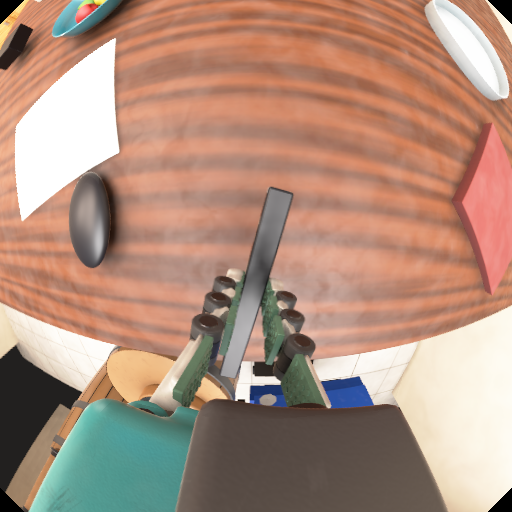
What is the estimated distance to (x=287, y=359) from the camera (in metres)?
0.09

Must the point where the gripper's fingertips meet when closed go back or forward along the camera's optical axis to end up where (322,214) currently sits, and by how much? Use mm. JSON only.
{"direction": "forward", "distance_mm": 76}

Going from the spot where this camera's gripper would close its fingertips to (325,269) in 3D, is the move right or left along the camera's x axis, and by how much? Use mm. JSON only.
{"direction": "right", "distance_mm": 87}

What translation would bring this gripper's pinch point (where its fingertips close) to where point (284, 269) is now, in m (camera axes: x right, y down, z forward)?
(0.036, -0.014, 0.095)

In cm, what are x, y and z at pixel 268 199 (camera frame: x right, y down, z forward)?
(0.8, -3.8, 13.5)

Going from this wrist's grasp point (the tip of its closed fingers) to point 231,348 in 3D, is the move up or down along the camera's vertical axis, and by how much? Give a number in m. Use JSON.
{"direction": "down", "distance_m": 0.052}

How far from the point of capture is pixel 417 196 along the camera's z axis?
0.21 m

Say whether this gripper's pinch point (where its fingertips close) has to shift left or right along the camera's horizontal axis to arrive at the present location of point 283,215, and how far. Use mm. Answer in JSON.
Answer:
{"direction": "right", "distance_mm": 21}

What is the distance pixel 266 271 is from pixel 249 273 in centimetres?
1.2

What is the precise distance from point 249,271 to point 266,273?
0.49 inches

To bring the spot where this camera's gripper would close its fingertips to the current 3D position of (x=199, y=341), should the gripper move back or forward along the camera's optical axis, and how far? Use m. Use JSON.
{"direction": "back", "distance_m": 0.071}

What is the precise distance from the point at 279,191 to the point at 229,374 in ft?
0.56

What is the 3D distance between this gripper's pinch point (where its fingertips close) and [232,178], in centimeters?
13.3

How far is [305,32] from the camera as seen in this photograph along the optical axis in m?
0.15

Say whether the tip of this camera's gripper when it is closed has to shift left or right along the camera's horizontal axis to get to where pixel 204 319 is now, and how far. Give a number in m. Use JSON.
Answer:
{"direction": "left", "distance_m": 0.020}

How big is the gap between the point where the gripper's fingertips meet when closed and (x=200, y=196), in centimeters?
13.3

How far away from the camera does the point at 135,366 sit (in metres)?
0.38

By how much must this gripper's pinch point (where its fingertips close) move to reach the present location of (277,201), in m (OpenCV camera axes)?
(0.017, -0.066, -0.012)

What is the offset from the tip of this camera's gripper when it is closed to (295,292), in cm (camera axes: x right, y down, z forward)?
(5.1, 1.5, 10.4)

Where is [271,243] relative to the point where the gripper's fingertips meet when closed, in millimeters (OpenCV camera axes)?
(13, -38, -4)
